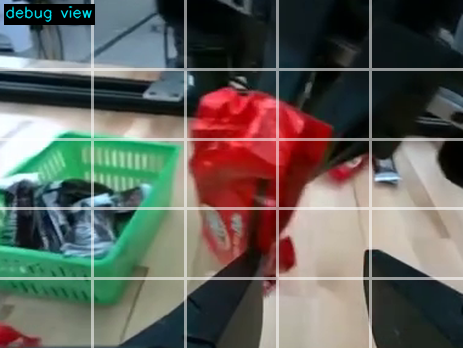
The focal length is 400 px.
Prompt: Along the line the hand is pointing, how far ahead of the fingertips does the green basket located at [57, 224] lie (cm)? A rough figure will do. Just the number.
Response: 15

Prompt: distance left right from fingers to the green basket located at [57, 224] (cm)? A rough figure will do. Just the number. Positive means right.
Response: -16

